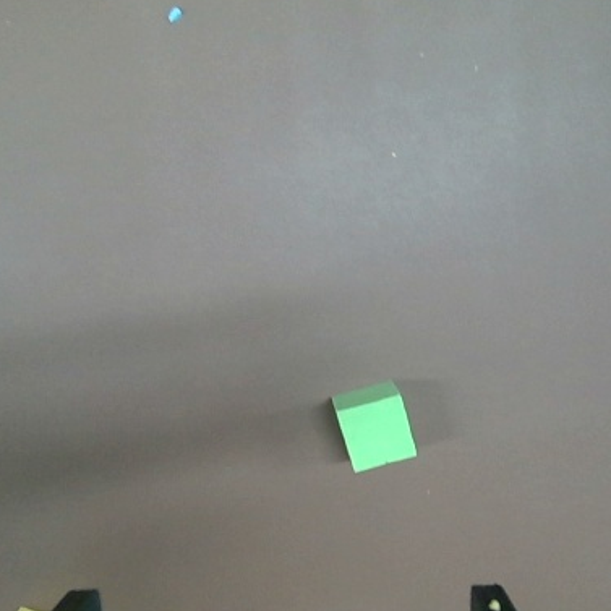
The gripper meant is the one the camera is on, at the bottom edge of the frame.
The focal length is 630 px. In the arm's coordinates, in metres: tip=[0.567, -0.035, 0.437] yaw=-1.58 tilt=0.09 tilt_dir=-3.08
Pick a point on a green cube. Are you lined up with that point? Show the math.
Green cube: pixel (370, 414)
Spot straight below the gripper: (310, 333)
Offset right in the picture ≈ 0.053 m
Offset up in the picture ≈ -0.065 m
Picture right, in the arm's axes = (cos(yaw), sin(yaw)) = (cos(-1.58), sin(-1.58)) = (-0.009, -1.000)
Picture up, in the arm's axes = (-sin(yaw), cos(yaw)) = (1.000, -0.009)
Move = offset right × picture right + offset up × picture up = 0.053 × (-0.009, -1.000) + (-0.065) × (1.000, -0.009) = (-0.065, -0.052) m
Target = tip + move = (0.567, -0.035) + (-0.065, -0.052) = (0.502, -0.087) m
Length of the move = √((-0.065)² + (-0.052)²) = 0.083 m
Lined up (within 0.02 m)? 0.083 ≥ 0.02, so no
